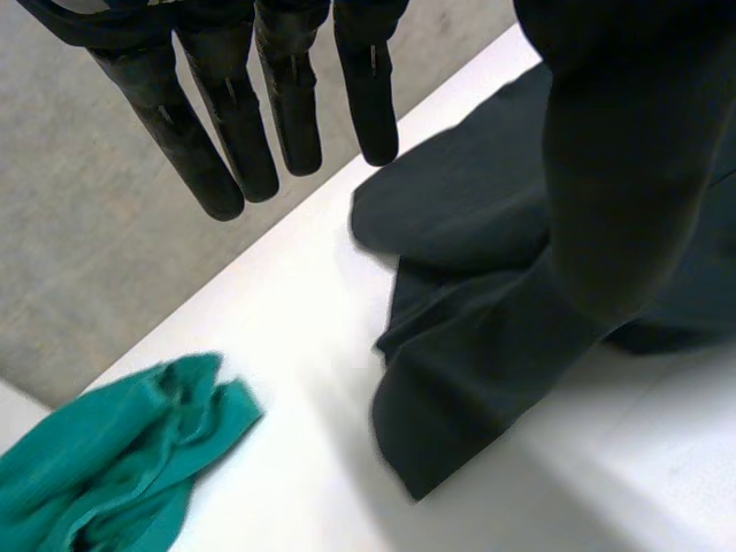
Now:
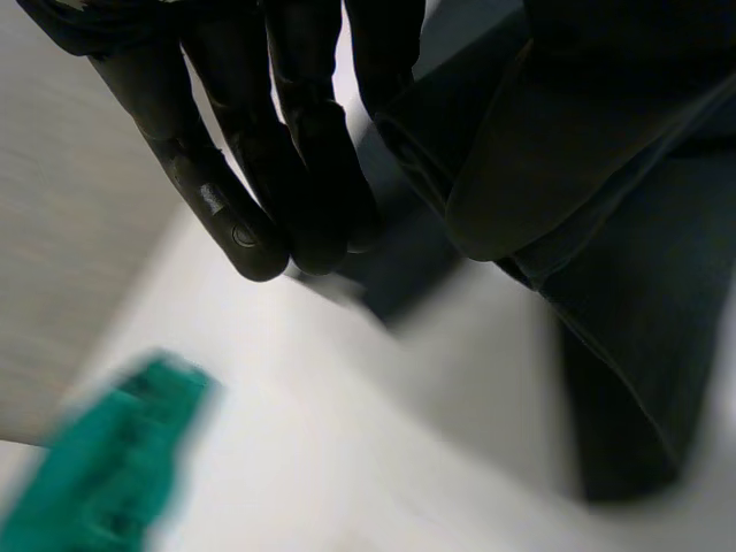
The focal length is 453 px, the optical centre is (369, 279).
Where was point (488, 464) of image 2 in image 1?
out of view
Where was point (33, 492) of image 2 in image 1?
[18, 470]
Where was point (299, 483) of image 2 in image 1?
out of view
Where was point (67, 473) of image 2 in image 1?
[61, 461]
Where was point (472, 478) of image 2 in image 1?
out of view
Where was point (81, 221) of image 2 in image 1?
[180, 194]
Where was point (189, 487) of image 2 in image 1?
[190, 533]
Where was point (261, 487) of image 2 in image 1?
out of view
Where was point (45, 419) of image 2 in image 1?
[70, 383]
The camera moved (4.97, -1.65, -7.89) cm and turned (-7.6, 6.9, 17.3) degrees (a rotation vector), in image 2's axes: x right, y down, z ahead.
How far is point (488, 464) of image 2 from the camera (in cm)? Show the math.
In image 1: out of view, so can't triangulate
Depth ≈ 22.8 cm
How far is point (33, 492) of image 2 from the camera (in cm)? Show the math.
In image 1: (18, 470)
Lens distortion: small
Without the rotation = (18, 470) rotated by (7.6, -6.9, -17.3) degrees = (19, 523)
Parallax in y = 523 - 492 = 31 px
Pixels from centre = 523 - 279 = 244 px
Depth = (focal length · move down - pixels from centre · move ahead) / parallax = (453 · (-1.65) - 244 · (-7.89)) / 31 = (-747.45 - (-1925.16)) / 31 = 1177.71 / 31 = 38.0 cm
